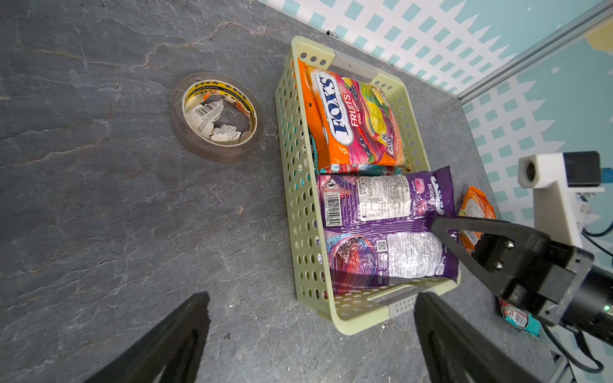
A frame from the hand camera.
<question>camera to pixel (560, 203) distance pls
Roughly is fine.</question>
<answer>8 inches</answer>
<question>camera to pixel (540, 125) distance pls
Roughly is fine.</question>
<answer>24 inches</answer>
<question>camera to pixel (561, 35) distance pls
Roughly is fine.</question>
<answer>22 inches</answer>
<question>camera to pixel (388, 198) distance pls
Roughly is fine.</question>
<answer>9 inches</answer>
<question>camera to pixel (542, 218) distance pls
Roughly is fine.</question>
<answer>8 inches</answer>
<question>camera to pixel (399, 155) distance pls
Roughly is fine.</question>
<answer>12 inches</answer>
